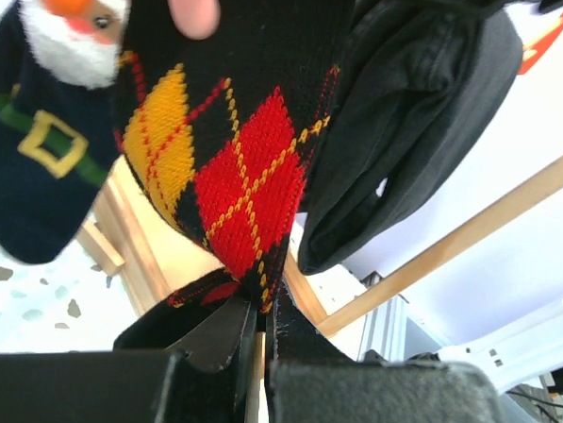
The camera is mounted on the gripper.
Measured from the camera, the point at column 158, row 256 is 450 millimetres away.
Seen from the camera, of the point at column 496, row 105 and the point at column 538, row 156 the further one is the point at column 538, row 156.
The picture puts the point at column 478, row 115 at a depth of 323 millimetres.
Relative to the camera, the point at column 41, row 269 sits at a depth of 361 millimetres.
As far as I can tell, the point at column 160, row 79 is 113 millimetres from the camera.
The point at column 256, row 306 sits 105 millimetres from the camera.
